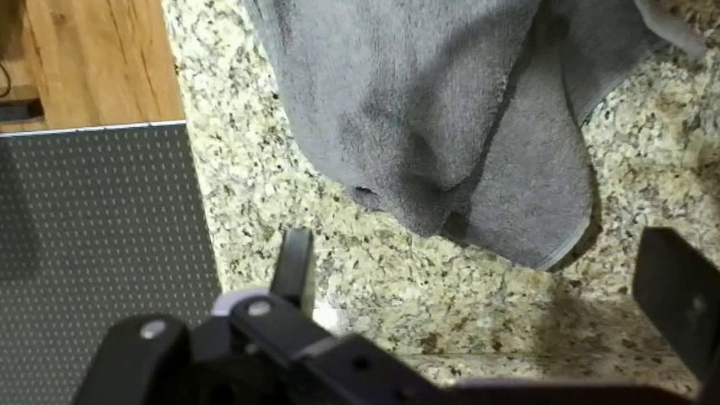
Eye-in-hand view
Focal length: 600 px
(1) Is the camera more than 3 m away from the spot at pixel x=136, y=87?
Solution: Nope
